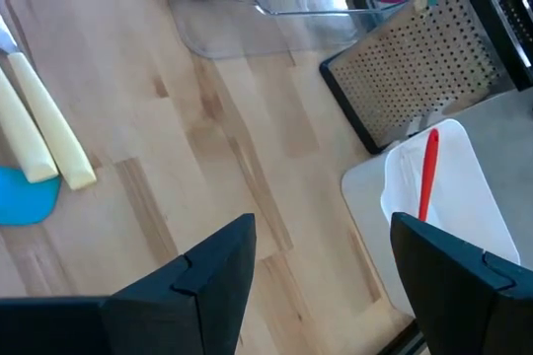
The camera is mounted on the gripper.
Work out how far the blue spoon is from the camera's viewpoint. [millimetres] 222
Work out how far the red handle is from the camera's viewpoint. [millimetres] 368
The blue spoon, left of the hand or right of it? left
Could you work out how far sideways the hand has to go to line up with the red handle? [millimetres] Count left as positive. -138
